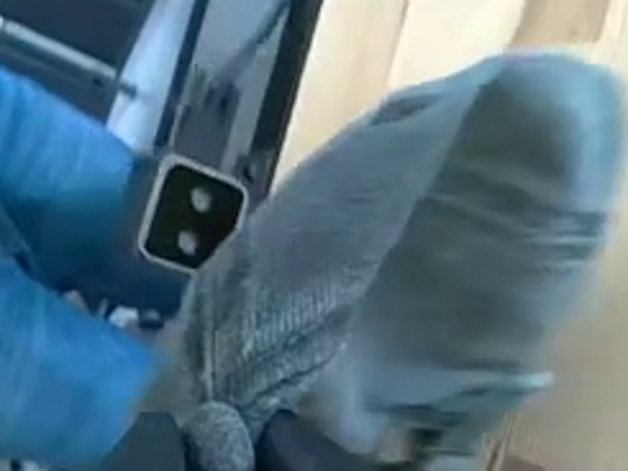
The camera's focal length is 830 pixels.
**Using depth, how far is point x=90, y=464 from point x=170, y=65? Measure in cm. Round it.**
151 centimeters

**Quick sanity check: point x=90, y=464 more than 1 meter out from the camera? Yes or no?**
No

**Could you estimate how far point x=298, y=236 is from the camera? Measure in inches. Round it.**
5 inches

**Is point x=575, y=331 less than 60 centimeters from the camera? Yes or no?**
Yes

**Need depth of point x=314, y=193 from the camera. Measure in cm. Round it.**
12 centimeters

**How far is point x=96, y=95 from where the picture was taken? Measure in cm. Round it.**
225 centimeters

